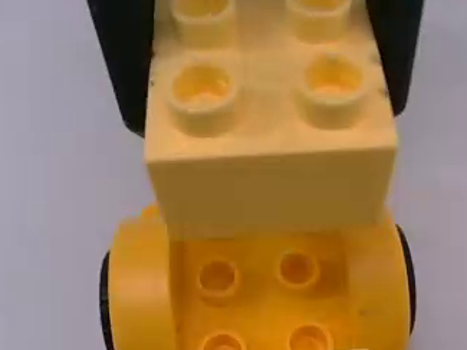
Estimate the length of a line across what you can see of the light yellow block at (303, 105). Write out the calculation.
True span ≈ 3.0 cm
Edges: (149, 113), (389, 102)
Apparent span = √((389 − 149)² + (113 − 102)²) = 240 px
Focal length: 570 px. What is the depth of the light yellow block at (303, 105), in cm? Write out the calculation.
Distance = focal length × true span ÷ apparent span = 570 × 3.0 ÷ 240 = 7.1 cm
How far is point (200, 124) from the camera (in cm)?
6.9
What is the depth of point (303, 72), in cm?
7.2
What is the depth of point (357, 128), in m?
0.070
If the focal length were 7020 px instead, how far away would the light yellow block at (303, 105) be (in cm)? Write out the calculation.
Distance = focal length × true span ÷ apparent span = 7020 × 3.0 ÷ 240 = 87.8 cm
